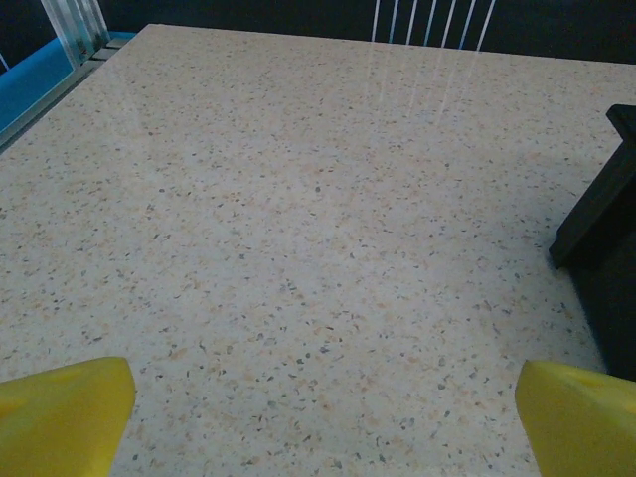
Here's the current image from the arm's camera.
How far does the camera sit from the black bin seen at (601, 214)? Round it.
roughly 18 cm
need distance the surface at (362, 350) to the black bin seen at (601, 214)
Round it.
roughly 13 cm
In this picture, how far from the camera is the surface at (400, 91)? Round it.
roughly 34 cm
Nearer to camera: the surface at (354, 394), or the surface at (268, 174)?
the surface at (354, 394)
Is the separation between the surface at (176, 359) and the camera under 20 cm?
yes
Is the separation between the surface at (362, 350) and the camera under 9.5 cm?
no
